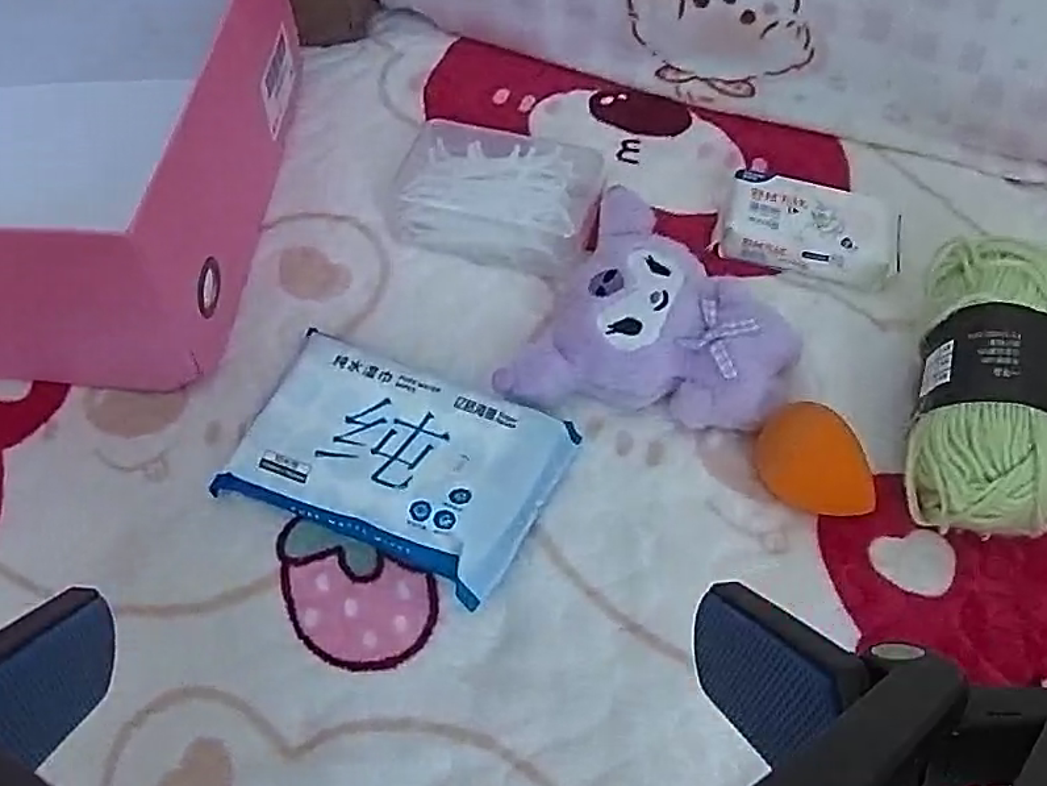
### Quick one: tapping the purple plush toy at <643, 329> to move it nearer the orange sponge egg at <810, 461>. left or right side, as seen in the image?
Left.

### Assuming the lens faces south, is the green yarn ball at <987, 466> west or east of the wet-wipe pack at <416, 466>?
West.

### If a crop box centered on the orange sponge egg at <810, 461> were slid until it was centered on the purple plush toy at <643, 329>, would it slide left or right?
Left.

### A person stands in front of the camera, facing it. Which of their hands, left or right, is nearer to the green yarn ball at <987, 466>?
Left.

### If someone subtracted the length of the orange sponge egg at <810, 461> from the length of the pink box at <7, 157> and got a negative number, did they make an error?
Yes.

